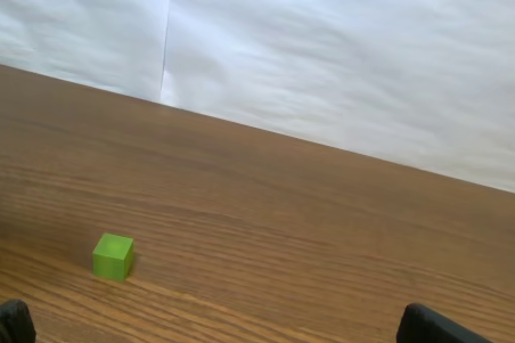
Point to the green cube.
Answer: (114,255)
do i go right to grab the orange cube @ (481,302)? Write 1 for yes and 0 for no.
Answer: No orange cube in view
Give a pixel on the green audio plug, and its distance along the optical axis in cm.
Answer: Green audio plug not visible
